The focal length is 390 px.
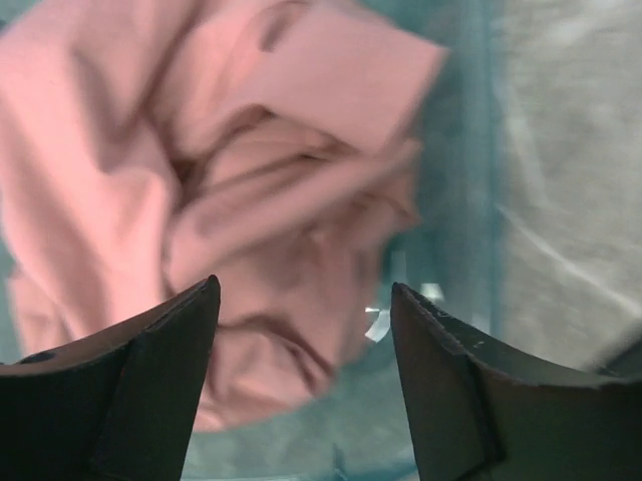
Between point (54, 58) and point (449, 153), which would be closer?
point (54, 58)

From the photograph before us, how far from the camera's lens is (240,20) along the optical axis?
193mm

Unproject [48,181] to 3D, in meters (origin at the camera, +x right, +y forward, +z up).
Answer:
(-0.116, 0.166, 0.026)

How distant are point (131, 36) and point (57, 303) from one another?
11.9cm

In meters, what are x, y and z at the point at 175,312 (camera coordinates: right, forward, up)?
(-0.040, 0.107, -0.019)

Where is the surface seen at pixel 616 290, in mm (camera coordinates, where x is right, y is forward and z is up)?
(192, 250, -30)

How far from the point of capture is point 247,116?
0.592 feet

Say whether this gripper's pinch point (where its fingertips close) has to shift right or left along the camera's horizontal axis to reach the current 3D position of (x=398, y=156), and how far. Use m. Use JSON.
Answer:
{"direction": "right", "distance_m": 0.043}

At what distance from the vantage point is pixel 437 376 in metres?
0.089

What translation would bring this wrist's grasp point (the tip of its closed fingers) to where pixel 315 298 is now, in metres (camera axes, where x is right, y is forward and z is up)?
(0.004, 0.072, -0.013)

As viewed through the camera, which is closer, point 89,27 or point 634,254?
point 89,27

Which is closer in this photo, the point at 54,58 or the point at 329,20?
the point at 54,58

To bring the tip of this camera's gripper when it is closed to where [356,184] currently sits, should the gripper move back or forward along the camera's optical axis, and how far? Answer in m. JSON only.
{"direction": "forward", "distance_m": 0.035}

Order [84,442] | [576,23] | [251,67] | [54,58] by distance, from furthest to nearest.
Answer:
[576,23] → [251,67] → [54,58] → [84,442]

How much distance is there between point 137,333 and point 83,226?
0.340 ft

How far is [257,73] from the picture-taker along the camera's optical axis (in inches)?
6.89

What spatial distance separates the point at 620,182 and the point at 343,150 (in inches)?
7.40

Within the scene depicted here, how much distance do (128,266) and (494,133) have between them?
0.727 feet

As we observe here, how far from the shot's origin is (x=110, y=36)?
0.164 metres

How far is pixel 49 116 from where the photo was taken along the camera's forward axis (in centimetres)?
15.7

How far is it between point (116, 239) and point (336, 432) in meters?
0.194

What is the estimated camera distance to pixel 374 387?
265mm

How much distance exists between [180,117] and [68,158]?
5.9 centimetres

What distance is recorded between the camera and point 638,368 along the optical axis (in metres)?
0.253

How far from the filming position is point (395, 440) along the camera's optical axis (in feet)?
0.879

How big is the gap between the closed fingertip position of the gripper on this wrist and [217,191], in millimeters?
68

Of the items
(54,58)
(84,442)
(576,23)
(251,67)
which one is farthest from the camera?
(576,23)
